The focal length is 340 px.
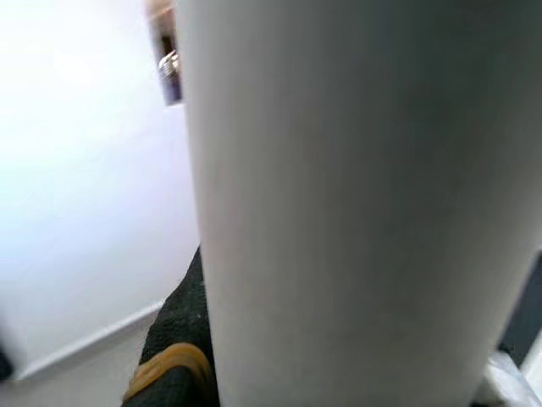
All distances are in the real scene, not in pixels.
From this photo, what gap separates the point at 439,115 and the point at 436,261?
2.2cm

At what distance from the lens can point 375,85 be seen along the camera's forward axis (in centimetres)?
4.7

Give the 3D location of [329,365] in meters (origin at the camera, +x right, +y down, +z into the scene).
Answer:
(0.010, 0.030, 0.060)

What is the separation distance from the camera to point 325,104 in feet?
0.161

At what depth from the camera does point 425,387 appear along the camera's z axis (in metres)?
0.061

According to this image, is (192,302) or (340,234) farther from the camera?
(192,302)

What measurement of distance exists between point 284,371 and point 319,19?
0.191 feet

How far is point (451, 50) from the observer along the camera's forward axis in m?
0.046

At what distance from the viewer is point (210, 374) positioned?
0.069 m

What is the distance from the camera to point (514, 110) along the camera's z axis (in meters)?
0.049

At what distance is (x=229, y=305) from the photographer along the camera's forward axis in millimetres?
64

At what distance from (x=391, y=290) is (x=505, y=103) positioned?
0.104 feet

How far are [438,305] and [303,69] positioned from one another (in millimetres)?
42

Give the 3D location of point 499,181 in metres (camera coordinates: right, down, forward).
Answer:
(0.034, -0.002, 0.050)

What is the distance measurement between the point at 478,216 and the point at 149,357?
6.4 cm

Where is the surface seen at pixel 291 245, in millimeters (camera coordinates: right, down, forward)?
(3, 7, 54)

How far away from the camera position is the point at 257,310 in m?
0.060

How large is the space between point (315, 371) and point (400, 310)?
0.019 m

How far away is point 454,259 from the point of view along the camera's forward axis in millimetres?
52

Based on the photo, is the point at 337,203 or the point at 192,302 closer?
the point at 337,203
